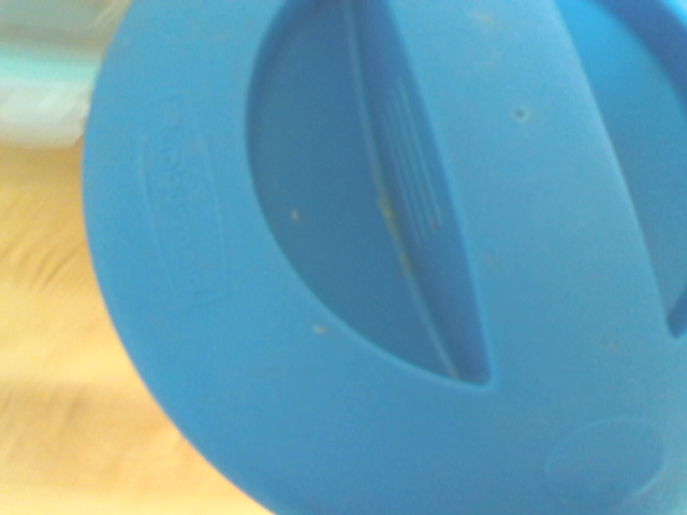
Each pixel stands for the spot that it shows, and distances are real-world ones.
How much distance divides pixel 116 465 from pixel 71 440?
27 millimetres

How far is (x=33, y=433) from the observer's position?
1.122 ft

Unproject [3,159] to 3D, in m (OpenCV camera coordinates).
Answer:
(-0.193, -0.052, 0.372)

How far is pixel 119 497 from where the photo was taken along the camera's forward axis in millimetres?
340

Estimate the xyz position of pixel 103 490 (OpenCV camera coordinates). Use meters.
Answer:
(-0.125, 0.124, 0.340)

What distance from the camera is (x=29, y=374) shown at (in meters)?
0.35

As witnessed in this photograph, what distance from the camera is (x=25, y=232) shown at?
0.36m

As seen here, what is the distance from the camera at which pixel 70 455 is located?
0.34 m

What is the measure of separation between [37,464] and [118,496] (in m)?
0.04

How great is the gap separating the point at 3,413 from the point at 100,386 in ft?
0.16

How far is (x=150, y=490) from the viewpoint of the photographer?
343 mm

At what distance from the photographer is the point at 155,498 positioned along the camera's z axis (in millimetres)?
342

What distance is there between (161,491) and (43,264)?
0.14 m

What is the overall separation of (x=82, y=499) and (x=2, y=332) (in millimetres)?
98

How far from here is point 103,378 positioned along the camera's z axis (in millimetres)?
354

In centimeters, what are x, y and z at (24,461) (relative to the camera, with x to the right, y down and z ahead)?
(-16.5, 10.8, 33.8)

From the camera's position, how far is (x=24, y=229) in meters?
0.36
